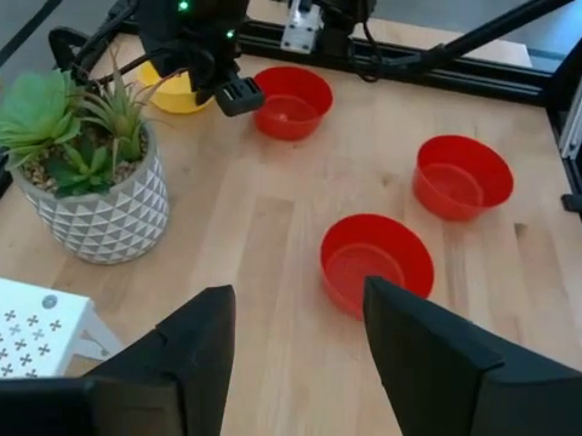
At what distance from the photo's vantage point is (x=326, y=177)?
0.524m

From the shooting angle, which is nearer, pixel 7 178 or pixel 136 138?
pixel 136 138

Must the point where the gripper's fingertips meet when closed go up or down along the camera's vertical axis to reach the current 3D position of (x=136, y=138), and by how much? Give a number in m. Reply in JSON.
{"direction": "up", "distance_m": 0.091}

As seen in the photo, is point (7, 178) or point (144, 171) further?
point (7, 178)

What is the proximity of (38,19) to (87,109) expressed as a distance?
226.9 centimetres

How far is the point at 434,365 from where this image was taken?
0.235 feet

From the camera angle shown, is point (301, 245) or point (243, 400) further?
point (301, 245)

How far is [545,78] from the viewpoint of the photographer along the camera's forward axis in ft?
2.204

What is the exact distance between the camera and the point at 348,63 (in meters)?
0.654

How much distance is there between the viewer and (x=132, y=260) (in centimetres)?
42.0

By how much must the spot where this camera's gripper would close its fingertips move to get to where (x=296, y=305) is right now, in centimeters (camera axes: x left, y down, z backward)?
(-0.4, 7.3, -30.9)

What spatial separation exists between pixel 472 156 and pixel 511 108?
175 mm

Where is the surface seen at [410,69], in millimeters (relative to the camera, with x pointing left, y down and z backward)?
(-192, -241, -653)

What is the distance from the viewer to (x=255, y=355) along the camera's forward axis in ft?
1.259

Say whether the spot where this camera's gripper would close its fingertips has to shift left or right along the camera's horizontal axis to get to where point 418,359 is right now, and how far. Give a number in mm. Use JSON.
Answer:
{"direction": "right", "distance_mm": 23}

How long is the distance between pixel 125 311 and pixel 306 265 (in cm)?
19.9

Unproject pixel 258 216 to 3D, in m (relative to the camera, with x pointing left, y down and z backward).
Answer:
(0.040, -0.002, -0.477)

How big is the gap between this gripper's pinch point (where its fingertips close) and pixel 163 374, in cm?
5.7

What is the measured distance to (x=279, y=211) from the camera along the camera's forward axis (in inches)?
19.06

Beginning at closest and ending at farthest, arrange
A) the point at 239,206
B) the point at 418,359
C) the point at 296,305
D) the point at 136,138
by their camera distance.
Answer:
the point at 418,359 < the point at 136,138 < the point at 296,305 < the point at 239,206

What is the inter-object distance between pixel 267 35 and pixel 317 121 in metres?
0.237

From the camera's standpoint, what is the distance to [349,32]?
625mm

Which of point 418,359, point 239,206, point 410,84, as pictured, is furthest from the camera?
point 410,84

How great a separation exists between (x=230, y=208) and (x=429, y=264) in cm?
23.3

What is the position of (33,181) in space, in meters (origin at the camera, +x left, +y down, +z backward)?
(0.222, -0.032, -0.319)

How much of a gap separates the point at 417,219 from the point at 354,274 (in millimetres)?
120

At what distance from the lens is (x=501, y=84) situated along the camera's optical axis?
2.181 feet
